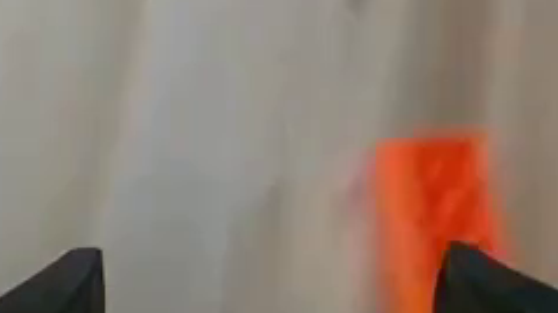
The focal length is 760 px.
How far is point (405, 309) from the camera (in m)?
0.233
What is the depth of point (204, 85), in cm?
24.2
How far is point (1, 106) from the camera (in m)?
0.221
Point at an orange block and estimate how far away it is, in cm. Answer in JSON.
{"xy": [430, 169], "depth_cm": 23.8}
